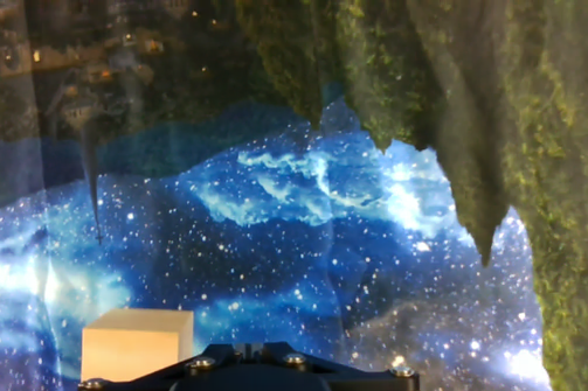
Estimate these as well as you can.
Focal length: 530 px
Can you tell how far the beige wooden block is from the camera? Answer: 0.324 metres
